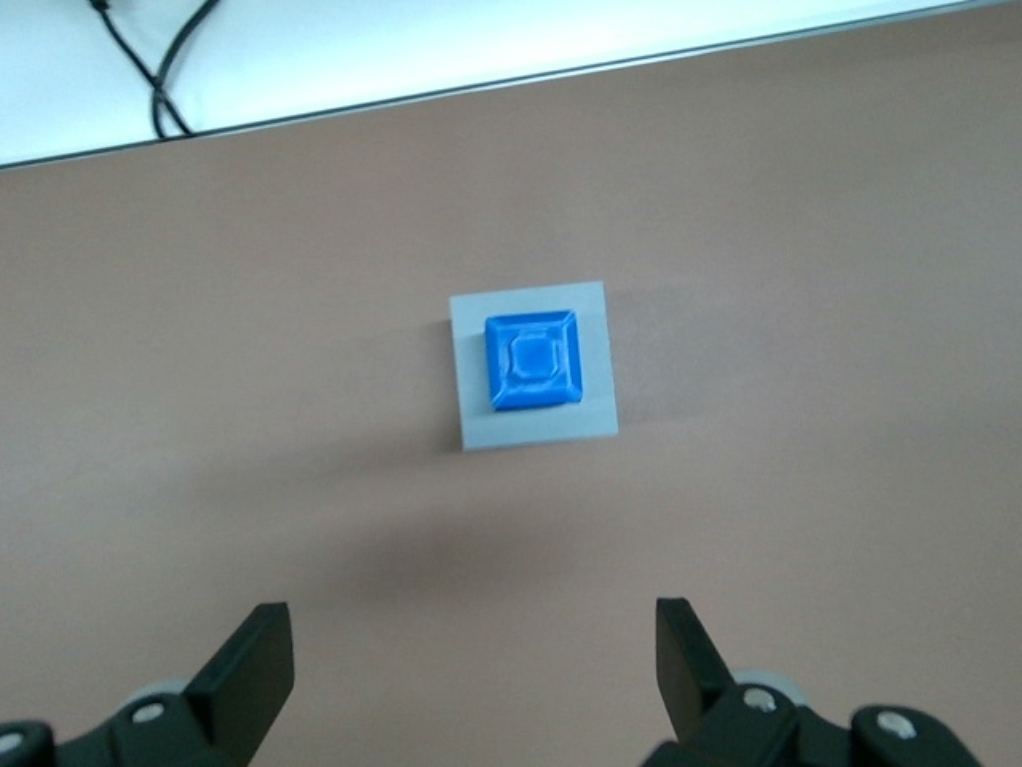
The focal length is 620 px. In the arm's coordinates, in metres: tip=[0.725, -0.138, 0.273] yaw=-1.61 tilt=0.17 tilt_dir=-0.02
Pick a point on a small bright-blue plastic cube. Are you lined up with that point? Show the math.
Small bright-blue plastic cube: pixel (534, 363)
Going straight down, the gripper lands at: (508, 477)
Error right in the image ≈ 0.017 m
Error up in the image ≈ 0.069 m
Image right, in the arm's axes = (cos(yaw), sin(yaw)) = (cos(-1.61), sin(-1.61)) = (-0.039, -0.999)
Image up, in the arm's axes = (-sin(yaw), cos(yaw)) = (0.999, -0.039)
Move = error right * image right + error up * image up = 0.017 * (-0.039, -0.999) + 0.069 * (0.999, -0.039) = (0.068, -0.020) m
New position = tip + move = (0.725, -0.138) + (0.068, -0.020) = (0.793, -0.158) m
Distance to move = sqrt(0.068^2 + (-0.020)^2) = 0.071 m
Lined up (within 0.02 m)? 0.071 >= 0.02, so no
